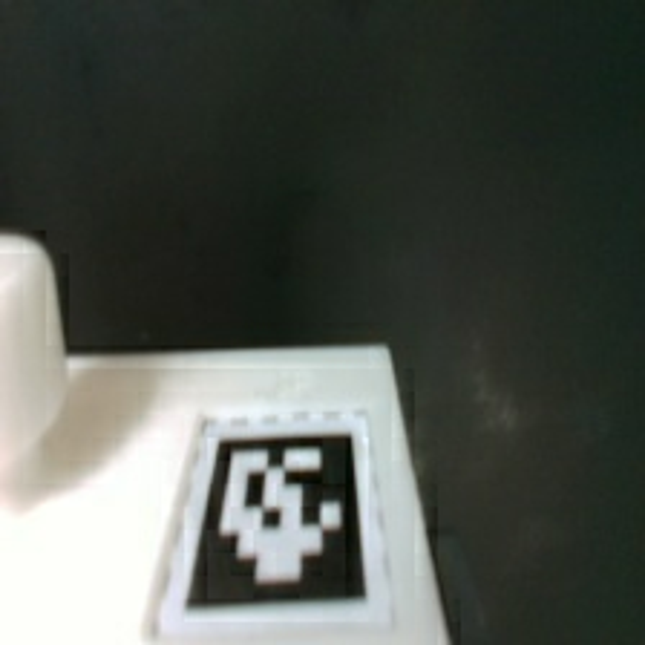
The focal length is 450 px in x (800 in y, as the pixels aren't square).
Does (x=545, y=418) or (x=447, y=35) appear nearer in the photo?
(x=447, y=35)

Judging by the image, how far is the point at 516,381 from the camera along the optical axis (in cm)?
13.8

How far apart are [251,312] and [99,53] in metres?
0.053

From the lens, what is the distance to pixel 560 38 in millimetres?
116

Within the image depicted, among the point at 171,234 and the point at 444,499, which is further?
the point at 444,499

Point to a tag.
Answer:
(283,513)

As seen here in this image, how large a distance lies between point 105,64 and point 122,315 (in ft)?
0.127

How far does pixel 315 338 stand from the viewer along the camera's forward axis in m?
0.133

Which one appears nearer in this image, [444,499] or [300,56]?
[300,56]

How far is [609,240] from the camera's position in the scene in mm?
129

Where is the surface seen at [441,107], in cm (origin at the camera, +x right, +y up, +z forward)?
(3.0, 3.1, 11.9)

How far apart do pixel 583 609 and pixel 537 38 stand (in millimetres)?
113

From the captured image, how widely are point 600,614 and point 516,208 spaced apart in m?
0.095

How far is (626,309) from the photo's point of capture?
13.4 cm

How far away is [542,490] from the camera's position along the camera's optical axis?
14.8 centimetres

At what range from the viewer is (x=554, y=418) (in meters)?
0.142

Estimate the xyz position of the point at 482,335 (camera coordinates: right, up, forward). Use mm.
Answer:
(46, -3, 134)

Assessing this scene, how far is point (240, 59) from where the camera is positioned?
0.377 feet
